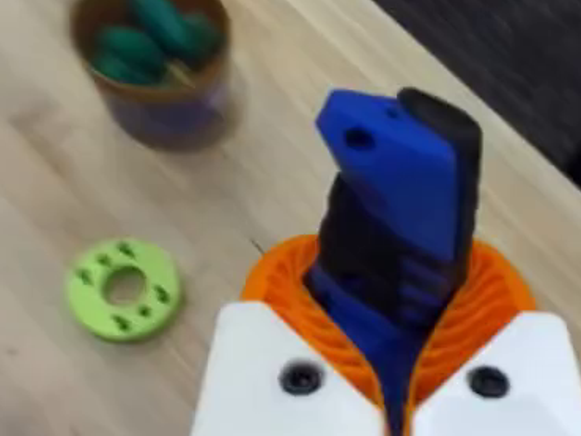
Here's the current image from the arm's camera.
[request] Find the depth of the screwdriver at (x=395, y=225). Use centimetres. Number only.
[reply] 16.8
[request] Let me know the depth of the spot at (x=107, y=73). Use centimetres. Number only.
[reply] 53.9
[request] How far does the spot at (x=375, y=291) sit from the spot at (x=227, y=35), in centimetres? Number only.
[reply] 42.4
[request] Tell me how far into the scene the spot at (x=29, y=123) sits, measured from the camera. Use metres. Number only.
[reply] 0.602
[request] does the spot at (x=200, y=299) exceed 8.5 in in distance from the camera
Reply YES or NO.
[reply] YES.
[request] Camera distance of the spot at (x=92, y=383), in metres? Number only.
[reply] 0.504
